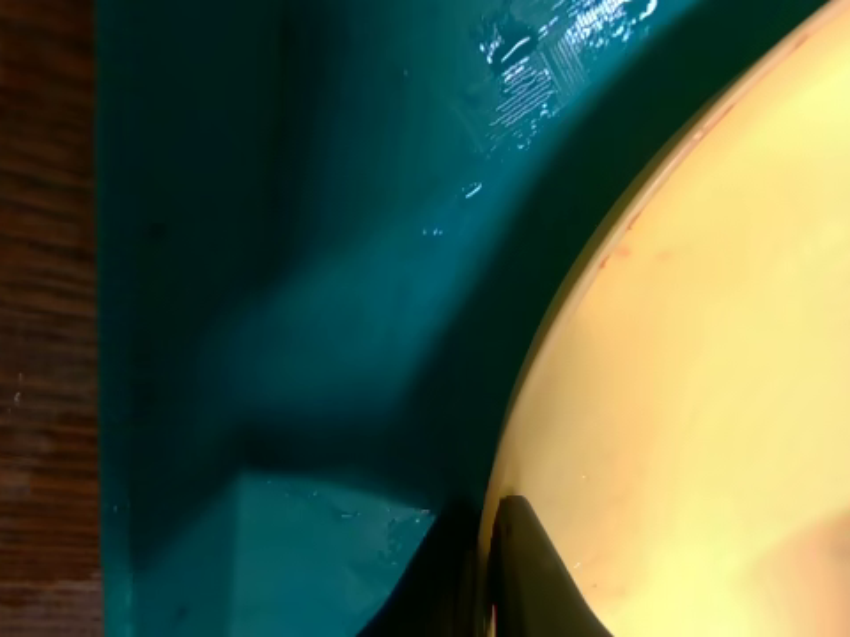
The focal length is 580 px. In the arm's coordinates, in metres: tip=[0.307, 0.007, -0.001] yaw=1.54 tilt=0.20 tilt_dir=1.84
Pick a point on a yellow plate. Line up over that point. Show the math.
Yellow plate: at (772, 448)
Going straight down, the gripper lands at: (474, 496)
Error right in the image ≈ 0.059 m
Error up in the image ≈ 0.003 m
Image right, in the arm's axes = (cos(yaw), sin(yaw)) = (cos(1.54), sin(1.54)) = (0.031, 1.000)
Image up, in the arm's axes = (-sin(yaw), cos(yaw)) = (-1.000, 0.031)
Move = error right × image right + error up × image up = 0.059 × (0.031, 1.000) + 0.003 × (-1.000, 0.031) = (-0.001, 0.059) m
New position = tip + move = (0.307, 0.007) + (-0.001, 0.059) = (0.306, 0.066) m
Length of the move = √((-0.001)² + 0.059²) = 0.059 m
Already lined up (within 0.02 m)? 0.059 ≥ 0.02, so no
